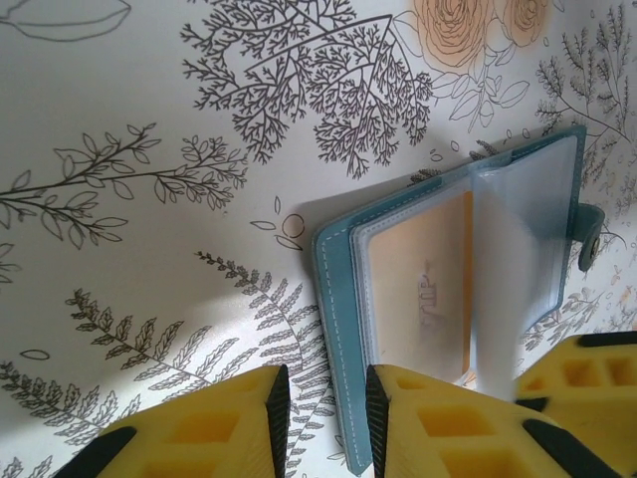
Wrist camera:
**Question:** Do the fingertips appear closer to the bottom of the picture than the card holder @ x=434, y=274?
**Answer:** yes

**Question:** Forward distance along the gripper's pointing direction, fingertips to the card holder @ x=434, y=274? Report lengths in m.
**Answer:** 0.051

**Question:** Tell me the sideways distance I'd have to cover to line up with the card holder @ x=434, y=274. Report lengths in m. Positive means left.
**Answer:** -0.039

